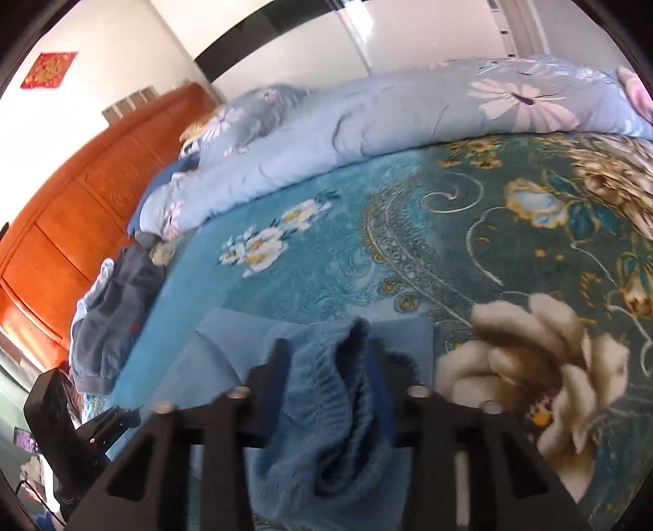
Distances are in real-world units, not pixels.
Between pixel x=341, y=129 and pixel x=124, y=355, the distance is 0.63 m.
From the viewpoint of this photo, pixel x=341, y=129 is 0.42 m away.
As far as I can tell, pixel x=390, y=168 is 0.35 m from the camera.
Of pixel x=278, y=248 and pixel x=212, y=218, the lower depth value goes to pixel x=278, y=248.
The distance between the camera and pixel x=124, y=355 comes out to 0.38 m.
From where the picture was taken, pixel x=447, y=116 is about 0.30 m away.
